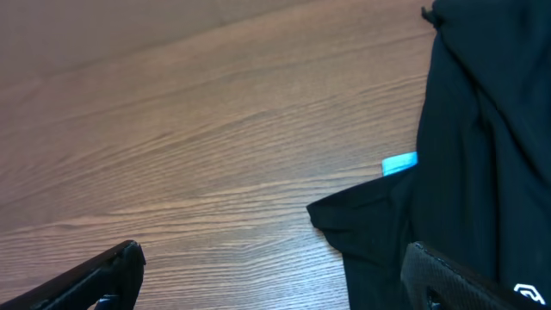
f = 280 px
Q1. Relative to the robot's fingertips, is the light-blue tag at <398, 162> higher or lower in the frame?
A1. higher

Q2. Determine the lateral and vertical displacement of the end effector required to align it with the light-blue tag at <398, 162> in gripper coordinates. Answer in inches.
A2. right 5.6 and down 2.8

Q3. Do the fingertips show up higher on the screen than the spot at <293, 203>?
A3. no

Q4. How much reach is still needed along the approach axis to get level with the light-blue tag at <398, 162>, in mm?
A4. 218

